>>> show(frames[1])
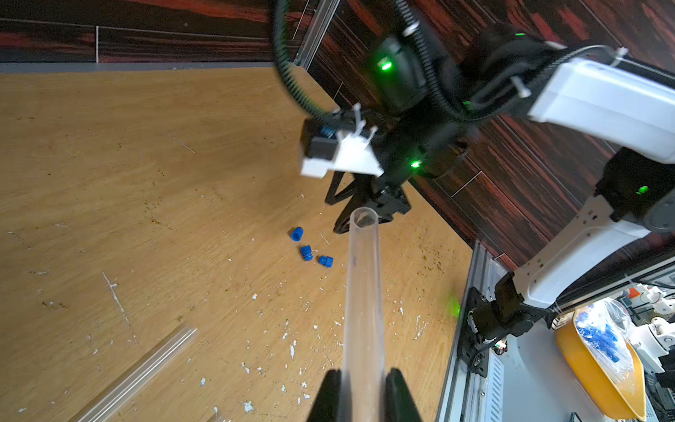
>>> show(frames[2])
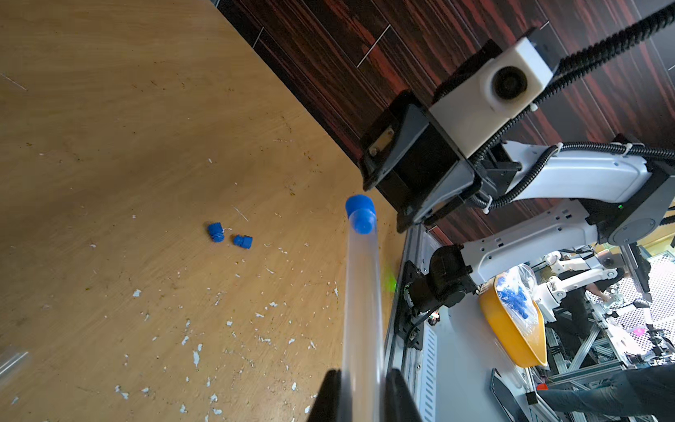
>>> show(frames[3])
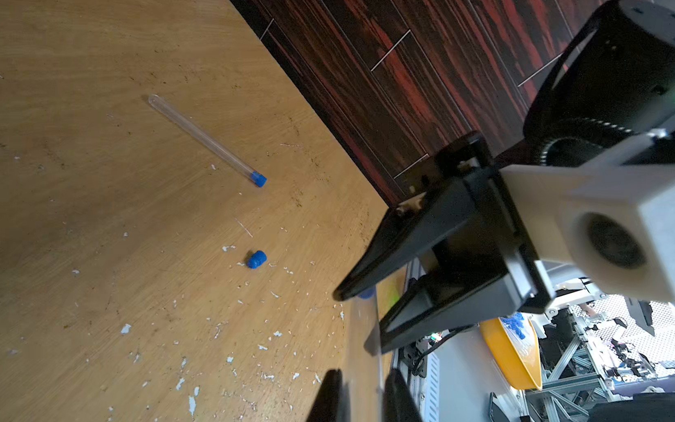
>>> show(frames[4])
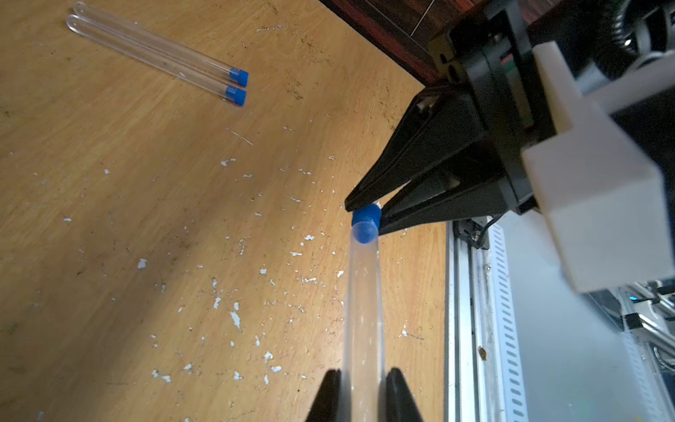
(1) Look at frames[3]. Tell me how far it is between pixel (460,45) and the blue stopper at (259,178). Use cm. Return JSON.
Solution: {"answer_cm": 49.0}
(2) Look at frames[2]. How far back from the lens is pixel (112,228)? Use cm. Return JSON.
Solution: {"answer_cm": 29.8}
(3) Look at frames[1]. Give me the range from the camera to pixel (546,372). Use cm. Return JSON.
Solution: {"answer_cm": 60.1}
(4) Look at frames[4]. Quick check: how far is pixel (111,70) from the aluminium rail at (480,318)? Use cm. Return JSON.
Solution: {"answer_cm": 50.2}
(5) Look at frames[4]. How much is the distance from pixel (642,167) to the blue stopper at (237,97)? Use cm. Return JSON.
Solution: {"answer_cm": 35.7}
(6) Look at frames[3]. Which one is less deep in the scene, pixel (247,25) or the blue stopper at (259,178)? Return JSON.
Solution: {"answer": "blue stopper at (259,178)"}
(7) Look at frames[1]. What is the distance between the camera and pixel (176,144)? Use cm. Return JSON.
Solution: {"answer_cm": 44.6}
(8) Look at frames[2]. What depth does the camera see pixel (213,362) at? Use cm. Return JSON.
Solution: {"answer_cm": 28.7}
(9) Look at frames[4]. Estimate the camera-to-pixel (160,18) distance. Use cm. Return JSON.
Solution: {"answer_cm": 35.8}
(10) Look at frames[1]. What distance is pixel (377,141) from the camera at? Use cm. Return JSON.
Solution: {"answer_cm": 30.9}
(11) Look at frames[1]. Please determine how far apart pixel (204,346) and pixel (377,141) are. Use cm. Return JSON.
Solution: {"answer_cm": 28.4}
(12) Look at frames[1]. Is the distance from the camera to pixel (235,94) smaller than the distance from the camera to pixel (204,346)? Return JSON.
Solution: {"answer": false}
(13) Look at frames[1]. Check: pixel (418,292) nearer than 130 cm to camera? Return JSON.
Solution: {"answer": true}
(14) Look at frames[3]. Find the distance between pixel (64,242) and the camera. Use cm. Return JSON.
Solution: {"answer_cm": 24.0}
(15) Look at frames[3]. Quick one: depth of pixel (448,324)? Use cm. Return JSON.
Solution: {"answer_cm": 13.9}
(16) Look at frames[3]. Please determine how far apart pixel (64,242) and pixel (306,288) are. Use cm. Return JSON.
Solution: {"answer_cm": 24.8}
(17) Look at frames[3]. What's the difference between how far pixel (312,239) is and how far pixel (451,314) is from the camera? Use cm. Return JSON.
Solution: {"answer_cm": 32.0}
